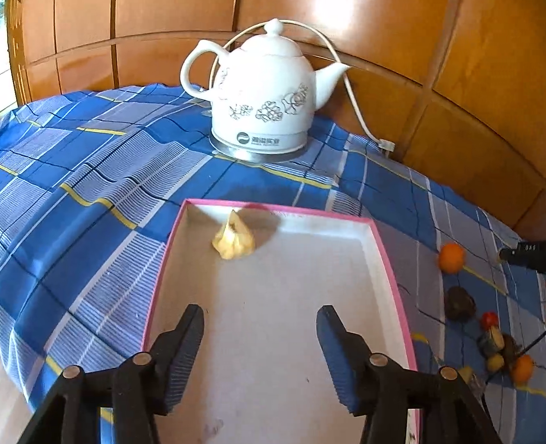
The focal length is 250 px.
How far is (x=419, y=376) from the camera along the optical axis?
0.210 feet

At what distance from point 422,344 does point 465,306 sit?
0.304 feet

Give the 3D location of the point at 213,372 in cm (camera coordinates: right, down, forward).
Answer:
(-4.0, 10.3, 14.7)

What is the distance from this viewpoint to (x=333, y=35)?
0.36 meters

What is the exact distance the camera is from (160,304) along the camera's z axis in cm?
15.8

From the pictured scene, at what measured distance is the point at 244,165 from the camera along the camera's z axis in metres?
0.32

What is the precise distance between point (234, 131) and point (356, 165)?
192mm

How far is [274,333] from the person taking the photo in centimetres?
17.6

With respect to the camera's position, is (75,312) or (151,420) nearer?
(151,420)

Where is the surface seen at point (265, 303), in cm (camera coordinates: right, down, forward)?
(-0.6, 6.4, 19.3)

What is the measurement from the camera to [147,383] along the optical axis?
2.34 inches

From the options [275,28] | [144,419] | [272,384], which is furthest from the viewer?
[275,28]

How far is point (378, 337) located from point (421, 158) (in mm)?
410

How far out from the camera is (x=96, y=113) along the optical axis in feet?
1.40

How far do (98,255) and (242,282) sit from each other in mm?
139

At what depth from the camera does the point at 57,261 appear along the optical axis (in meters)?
0.16

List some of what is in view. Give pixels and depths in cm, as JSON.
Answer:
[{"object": "blue checked cloth", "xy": [68, 187], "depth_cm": 23.3}, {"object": "white kettle", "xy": [265, 97], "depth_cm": 28.2}, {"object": "dark fruit", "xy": [460, 303], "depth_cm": 20.8}, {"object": "pink-rimmed tray", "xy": [381, 255], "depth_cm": 21.8}]

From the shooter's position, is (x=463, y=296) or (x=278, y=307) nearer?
(x=278, y=307)
